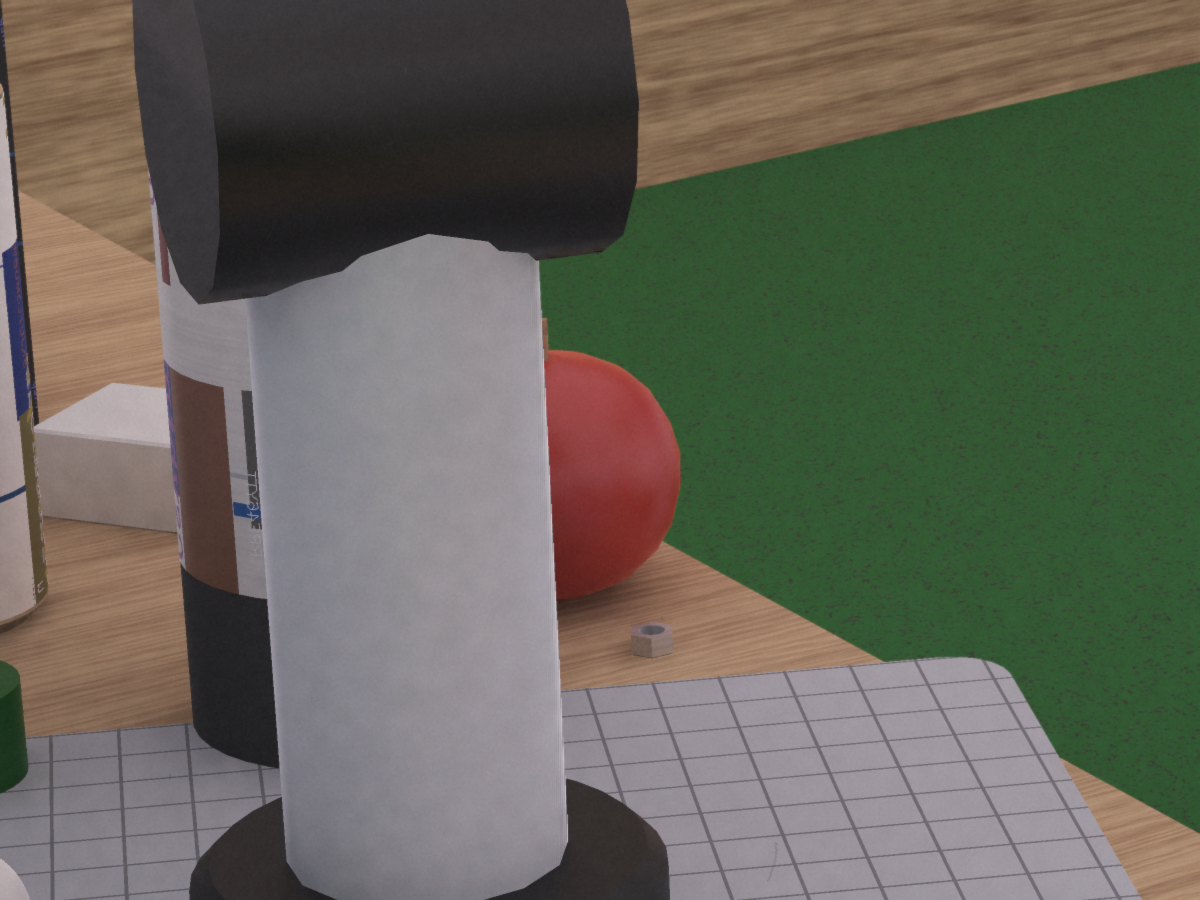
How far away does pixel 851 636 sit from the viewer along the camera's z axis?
111.45 inches

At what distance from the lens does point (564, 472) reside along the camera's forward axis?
103.5 centimetres

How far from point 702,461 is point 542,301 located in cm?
43.6

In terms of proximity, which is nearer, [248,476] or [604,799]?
[604,799]

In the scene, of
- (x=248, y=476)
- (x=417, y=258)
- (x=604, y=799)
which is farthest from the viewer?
(x=248, y=476)

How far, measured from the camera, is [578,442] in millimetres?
1037

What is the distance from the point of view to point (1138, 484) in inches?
121.43

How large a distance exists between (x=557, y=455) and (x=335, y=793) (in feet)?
0.77

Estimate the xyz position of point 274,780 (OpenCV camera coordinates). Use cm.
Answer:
(-7.1, 7.3, 96.8)

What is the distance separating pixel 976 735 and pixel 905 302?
2563 millimetres

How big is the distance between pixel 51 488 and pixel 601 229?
380mm

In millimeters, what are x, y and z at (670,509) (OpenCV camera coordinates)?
(17, 14, 1058)

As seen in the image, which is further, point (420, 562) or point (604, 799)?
point (604, 799)

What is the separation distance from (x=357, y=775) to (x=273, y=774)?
0.537 ft

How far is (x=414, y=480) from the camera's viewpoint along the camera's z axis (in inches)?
31.10

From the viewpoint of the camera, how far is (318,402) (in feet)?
2.59

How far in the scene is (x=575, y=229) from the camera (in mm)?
787

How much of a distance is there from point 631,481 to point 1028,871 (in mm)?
178

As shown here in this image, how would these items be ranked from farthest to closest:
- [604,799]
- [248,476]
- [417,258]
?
[248,476] > [604,799] > [417,258]

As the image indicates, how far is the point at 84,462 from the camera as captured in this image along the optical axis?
3.710 ft

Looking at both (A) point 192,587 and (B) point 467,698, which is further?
(A) point 192,587

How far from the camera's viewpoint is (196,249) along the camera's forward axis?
0.78m

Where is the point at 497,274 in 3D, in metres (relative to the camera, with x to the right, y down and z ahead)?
(-0.018, -0.031, 0.786)
